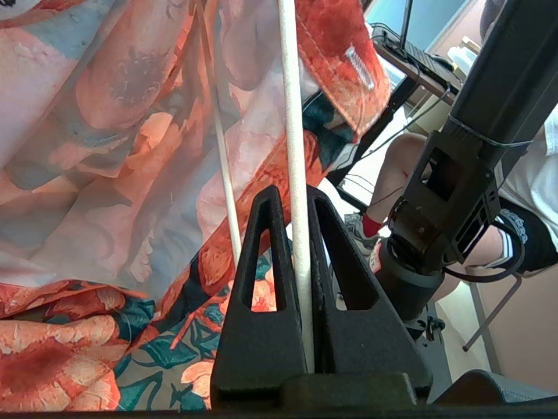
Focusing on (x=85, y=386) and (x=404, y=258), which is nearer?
(x=85, y=386)

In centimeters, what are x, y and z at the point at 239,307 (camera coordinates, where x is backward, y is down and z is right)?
(-8.4, 2.2, -0.9)

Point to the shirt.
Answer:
(59, 145)

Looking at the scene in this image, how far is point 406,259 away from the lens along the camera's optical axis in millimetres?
412

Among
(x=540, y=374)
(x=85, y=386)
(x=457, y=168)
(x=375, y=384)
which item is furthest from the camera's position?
(x=540, y=374)

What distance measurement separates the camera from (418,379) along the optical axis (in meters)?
0.069

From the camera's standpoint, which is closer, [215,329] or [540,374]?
[215,329]

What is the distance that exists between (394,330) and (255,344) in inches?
1.13

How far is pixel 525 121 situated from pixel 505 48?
0.185 feet

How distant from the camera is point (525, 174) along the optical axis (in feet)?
3.582

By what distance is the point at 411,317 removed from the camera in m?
0.444

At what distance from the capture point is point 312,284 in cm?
9.0

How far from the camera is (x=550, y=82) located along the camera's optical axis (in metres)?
0.278

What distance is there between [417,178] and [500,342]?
141.0 cm

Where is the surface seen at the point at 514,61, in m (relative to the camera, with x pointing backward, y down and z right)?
(-0.278, -0.106, 0.168)

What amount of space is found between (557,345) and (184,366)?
1412 mm

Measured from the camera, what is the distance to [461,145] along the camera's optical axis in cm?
32.2

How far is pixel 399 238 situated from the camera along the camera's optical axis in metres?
0.413
